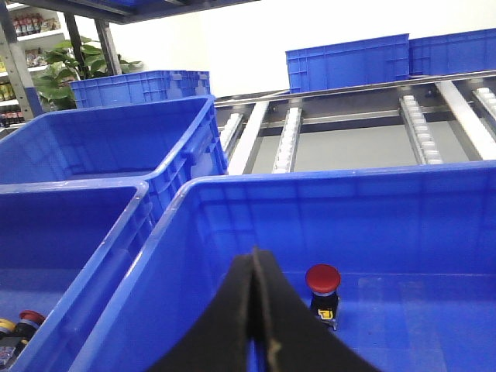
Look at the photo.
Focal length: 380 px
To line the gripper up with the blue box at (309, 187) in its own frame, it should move 71 mm to the right and 100 mm down.
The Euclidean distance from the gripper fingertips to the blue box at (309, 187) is 347 mm.
